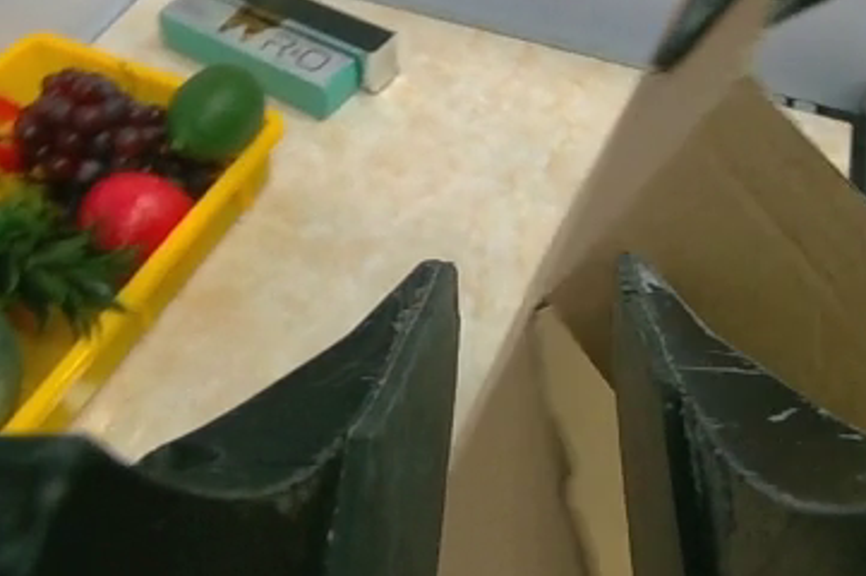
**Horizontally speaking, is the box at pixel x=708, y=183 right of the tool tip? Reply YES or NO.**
YES.

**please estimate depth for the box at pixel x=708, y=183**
~14.1 cm.

